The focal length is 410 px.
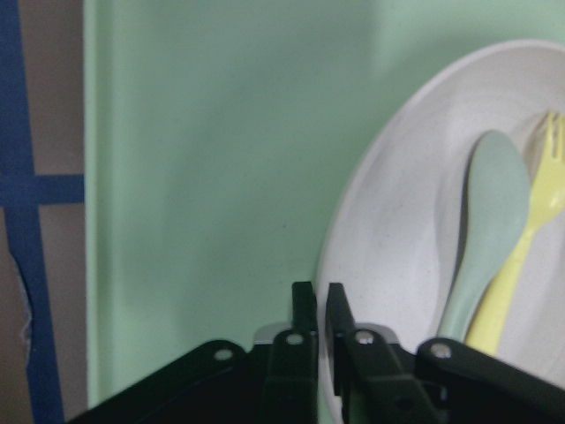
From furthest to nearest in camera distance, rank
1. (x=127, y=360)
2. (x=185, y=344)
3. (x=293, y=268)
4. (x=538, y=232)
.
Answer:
(x=538, y=232)
(x=293, y=268)
(x=127, y=360)
(x=185, y=344)

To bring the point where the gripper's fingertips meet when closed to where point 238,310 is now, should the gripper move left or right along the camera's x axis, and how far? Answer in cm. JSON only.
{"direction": "left", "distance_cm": 3.3}

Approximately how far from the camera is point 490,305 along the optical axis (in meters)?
0.209

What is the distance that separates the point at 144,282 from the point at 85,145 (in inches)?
2.13

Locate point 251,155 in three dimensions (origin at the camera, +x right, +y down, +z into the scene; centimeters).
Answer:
(-1.5, -2.2, 16.6)

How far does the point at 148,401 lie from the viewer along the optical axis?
3.53 inches

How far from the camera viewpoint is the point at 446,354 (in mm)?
110

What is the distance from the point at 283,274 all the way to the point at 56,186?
93 mm

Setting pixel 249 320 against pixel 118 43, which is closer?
pixel 118 43

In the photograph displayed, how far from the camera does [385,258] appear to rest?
0.187 m

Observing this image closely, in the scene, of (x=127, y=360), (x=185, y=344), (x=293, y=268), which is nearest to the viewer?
(x=185, y=344)

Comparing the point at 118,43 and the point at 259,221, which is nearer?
the point at 118,43

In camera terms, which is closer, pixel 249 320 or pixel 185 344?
pixel 185 344

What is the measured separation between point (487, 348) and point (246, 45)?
13.1cm

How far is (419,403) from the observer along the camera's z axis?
3.28 inches

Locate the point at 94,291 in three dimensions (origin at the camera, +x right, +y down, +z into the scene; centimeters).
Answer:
(-7.2, 3.0, 15.1)

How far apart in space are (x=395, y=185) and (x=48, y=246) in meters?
0.137

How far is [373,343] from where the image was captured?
11.0 centimetres

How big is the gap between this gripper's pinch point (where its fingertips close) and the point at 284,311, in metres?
0.028

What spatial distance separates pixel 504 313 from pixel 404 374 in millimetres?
145

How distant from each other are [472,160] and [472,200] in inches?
0.75

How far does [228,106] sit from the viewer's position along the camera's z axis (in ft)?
0.521

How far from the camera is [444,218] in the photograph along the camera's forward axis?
195 millimetres

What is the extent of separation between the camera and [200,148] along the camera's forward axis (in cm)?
15.7

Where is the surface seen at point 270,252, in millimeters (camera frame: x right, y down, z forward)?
(-8, 18, 176)

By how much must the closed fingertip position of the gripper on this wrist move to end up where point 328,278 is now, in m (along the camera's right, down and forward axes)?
(0.005, -0.011, 0.010)

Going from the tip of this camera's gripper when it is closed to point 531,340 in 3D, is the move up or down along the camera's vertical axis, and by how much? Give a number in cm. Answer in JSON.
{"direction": "down", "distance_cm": 3.5}
